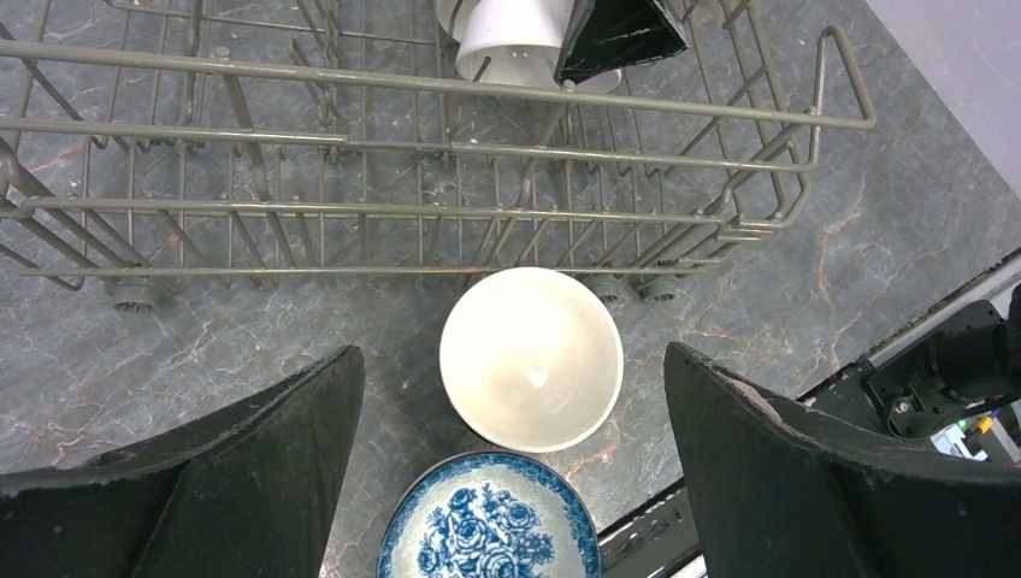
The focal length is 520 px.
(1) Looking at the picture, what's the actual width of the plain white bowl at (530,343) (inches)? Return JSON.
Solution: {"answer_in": 4.5}
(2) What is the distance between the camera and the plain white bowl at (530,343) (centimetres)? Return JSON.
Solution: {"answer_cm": 36.4}
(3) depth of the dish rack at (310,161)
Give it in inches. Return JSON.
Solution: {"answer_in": 16.6}
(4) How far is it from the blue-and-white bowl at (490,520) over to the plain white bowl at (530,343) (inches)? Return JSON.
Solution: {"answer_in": 4.6}
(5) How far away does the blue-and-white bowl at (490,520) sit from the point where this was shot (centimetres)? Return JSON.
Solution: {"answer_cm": 31.9}
